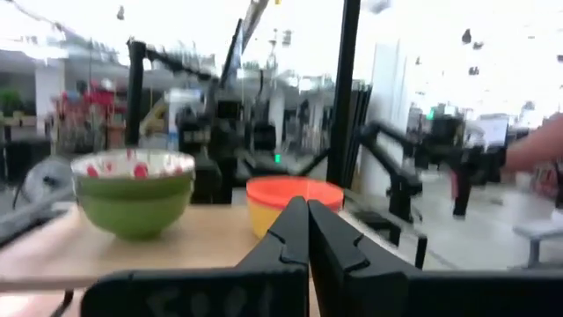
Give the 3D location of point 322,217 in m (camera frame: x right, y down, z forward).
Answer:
(0.012, 0.017, 0.086)

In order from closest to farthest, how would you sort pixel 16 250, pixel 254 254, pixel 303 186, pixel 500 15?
pixel 254 254
pixel 16 250
pixel 303 186
pixel 500 15

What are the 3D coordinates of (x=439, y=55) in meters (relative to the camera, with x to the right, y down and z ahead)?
(2.065, -1.398, 3.756)

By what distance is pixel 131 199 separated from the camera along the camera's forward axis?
28.2cm

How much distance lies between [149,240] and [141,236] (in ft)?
0.035

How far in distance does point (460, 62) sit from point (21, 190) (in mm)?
5338

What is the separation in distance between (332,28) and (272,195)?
155.21 inches

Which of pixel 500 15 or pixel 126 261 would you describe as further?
pixel 500 15

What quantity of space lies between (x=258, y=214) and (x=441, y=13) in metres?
4.349

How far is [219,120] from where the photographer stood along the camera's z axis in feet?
1.760

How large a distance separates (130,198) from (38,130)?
14.325 ft

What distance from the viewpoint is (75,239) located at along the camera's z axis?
0.292m

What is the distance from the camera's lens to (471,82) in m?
3.780

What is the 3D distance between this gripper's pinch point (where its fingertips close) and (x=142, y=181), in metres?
0.234

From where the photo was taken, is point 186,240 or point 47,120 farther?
point 47,120

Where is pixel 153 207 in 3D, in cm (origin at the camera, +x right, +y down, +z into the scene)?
(-13.6, 4.8, 29.5)

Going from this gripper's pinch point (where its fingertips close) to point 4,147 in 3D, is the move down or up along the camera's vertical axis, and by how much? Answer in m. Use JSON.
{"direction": "up", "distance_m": 0.155}

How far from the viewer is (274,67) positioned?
398.0cm

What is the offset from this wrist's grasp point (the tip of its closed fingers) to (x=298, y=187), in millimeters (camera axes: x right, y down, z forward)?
(10, 17, 291)

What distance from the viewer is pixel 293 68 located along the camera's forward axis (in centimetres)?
399.8

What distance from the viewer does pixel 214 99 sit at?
1.709 feet

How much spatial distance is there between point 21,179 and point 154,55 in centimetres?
305.3

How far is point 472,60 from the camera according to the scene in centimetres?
371.1

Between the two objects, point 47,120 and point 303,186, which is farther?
point 47,120

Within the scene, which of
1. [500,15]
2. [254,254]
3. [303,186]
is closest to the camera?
[254,254]

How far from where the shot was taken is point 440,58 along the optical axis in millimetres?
3764

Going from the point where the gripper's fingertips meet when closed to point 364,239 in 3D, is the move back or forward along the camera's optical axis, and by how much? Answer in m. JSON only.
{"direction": "back", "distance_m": 0.038}
